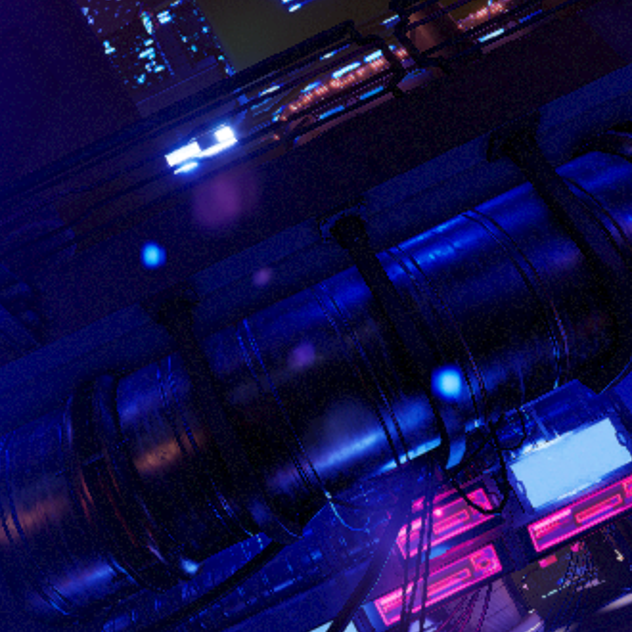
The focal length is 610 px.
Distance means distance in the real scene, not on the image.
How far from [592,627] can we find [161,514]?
5819cm

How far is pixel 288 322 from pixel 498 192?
256 cm

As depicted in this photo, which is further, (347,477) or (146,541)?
(347,477)

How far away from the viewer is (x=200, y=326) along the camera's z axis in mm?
5593

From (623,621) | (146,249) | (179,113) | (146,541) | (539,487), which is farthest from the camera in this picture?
(623,621)

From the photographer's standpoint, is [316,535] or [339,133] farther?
[316,535]

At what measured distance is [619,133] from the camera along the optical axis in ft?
17.1

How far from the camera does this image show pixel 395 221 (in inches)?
218

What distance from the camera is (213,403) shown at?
4436mm

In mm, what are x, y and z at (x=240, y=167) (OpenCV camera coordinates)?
(-9231, -17739, 72520)

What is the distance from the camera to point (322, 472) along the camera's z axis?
4723 mm

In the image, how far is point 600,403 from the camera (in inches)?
768

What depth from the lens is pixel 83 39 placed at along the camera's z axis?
64385mm

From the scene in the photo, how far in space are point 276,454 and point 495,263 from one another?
2196 millimetres

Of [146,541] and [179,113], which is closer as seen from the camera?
[146,541]

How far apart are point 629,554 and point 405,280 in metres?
64.8

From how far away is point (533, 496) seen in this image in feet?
60.0

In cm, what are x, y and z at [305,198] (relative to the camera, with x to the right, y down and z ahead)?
(-10, -93, 481)

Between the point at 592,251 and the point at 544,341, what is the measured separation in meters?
0.74

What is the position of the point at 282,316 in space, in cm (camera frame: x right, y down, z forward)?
(-28, 1, 493)

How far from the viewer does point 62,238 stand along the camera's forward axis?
52.0m

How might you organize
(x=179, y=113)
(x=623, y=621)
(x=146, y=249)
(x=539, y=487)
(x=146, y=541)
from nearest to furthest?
(x=146, y=541), (x=146, y=249), (x=179, y=113), (x=539, y=487), (x=623, y=621)

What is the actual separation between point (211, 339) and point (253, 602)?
16.2 m
